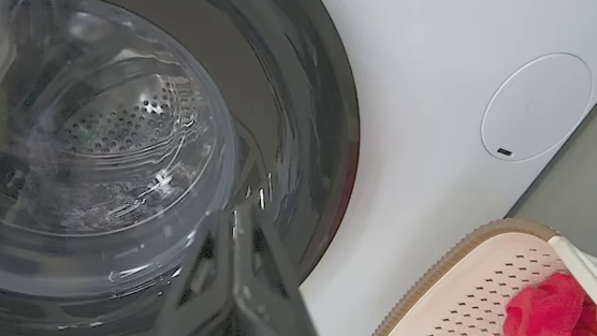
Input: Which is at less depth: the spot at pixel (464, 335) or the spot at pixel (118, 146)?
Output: the spot at pixel (118, 146)
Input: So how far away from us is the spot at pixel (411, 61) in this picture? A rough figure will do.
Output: about 44 cm
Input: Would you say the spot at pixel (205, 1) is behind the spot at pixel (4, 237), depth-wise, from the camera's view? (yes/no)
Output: no
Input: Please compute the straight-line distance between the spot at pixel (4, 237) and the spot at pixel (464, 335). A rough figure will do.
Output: about 45 cm
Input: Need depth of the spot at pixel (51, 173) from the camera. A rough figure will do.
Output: about 45 cm
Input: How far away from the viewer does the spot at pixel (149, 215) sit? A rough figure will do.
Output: about 50 cm
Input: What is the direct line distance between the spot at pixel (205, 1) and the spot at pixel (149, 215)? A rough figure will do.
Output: about 24 cm
